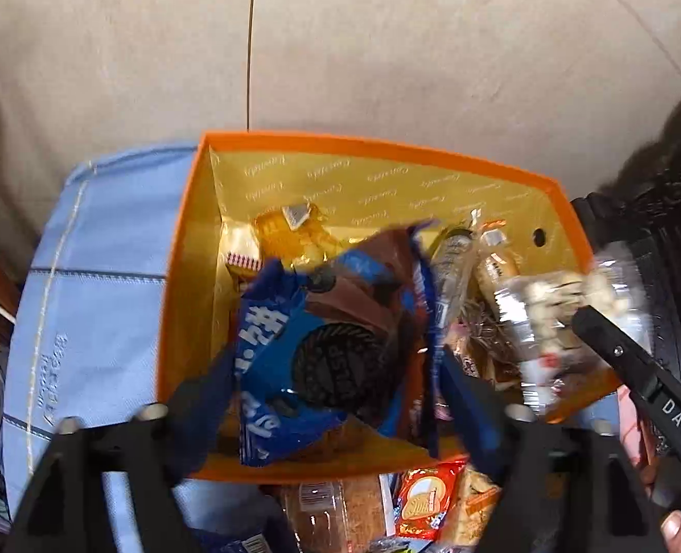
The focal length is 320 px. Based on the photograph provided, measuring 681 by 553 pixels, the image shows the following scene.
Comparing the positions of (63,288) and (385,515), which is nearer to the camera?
(385,515)

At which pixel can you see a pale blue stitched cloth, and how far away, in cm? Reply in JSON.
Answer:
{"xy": [98, 259], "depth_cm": 24.9}

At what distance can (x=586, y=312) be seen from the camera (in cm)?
14.3

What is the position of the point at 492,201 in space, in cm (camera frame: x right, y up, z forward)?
(15.3, 7.4, 28.6)

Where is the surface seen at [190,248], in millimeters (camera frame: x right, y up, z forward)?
(-93, 17, 181)

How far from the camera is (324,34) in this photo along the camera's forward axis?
0.645ft

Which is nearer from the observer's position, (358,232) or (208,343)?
(208,343)

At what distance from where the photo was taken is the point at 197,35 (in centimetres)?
18.1

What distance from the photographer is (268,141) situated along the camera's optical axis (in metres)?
0.21

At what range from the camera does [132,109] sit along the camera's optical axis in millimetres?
233

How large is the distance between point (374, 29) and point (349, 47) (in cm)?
2.7

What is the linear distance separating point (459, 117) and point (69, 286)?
0.43 meters

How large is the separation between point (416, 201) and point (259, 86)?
0.585 ft

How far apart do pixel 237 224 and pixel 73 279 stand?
0.18m

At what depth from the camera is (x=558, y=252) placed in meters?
0.27

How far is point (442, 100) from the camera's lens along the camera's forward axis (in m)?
0.26

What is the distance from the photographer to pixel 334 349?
0.09 meters

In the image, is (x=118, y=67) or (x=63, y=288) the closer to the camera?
(x=118, y=67)
